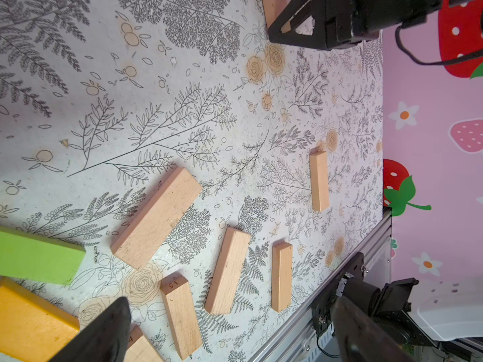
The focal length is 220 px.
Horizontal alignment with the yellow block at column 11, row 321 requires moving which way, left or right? The answer is left.
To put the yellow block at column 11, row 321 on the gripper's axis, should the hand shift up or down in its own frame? It's down in the gripper's frame.
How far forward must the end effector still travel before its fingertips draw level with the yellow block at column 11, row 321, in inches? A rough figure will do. Close to 1 inch.
